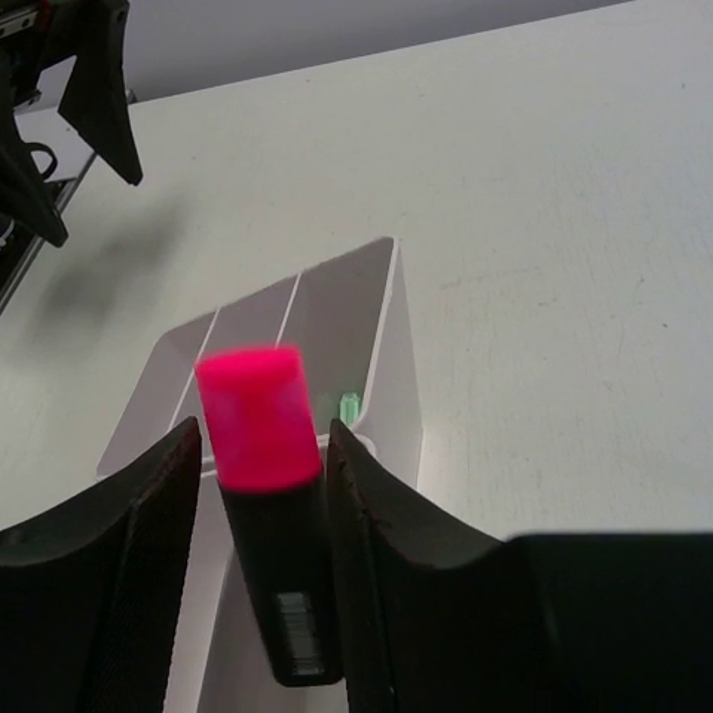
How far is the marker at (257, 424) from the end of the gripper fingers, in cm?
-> 1.9 cm
